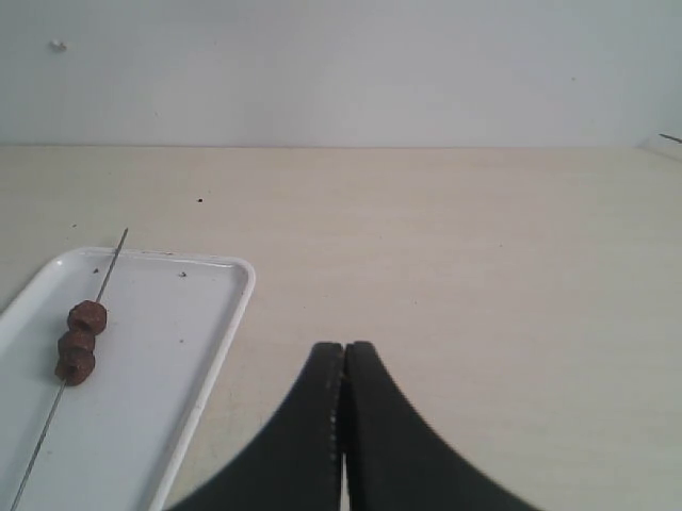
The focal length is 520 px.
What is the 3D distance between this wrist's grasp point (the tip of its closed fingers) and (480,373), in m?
0.28

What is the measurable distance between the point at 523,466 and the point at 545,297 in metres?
0.15

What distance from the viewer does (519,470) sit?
0.32 m

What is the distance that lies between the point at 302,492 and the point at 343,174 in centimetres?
52.6

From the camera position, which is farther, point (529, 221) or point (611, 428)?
point (529, 221)

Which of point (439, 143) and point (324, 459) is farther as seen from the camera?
point (439, 143)

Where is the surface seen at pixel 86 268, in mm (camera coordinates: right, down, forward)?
(-226, 31, 476)

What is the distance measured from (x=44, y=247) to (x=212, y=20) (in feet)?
0.92

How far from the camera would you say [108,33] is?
1.864 ft

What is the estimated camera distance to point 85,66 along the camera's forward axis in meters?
0.60

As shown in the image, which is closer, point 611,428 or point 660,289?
point 611,428

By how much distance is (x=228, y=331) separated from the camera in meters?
0.40

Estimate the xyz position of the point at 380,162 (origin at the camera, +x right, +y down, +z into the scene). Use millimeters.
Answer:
(48, -83, 596)

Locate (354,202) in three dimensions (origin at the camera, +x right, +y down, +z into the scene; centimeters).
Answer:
(1.6, -3.3, 53.6)

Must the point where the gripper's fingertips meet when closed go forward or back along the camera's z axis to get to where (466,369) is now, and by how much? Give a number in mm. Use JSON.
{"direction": "forward", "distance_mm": 252}

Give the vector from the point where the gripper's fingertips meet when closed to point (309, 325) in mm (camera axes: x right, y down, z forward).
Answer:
(-25, 37, 292)

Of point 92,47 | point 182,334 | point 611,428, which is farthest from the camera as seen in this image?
point 92,47

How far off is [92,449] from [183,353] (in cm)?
8.4

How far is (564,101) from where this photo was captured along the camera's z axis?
55.5 centimetres

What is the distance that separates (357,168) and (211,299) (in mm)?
234

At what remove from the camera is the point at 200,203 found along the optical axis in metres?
0.55

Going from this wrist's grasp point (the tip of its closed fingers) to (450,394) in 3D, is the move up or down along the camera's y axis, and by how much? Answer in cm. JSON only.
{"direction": "down", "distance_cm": 7.5}

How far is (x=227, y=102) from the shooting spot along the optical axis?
0.61m

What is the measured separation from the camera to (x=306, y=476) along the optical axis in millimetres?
68

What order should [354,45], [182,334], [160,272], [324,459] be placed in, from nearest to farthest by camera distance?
[324,459] → [182,334] → [160,272] → [354,45]

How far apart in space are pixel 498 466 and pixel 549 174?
33.9 centimetres

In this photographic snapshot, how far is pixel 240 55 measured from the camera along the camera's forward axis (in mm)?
566
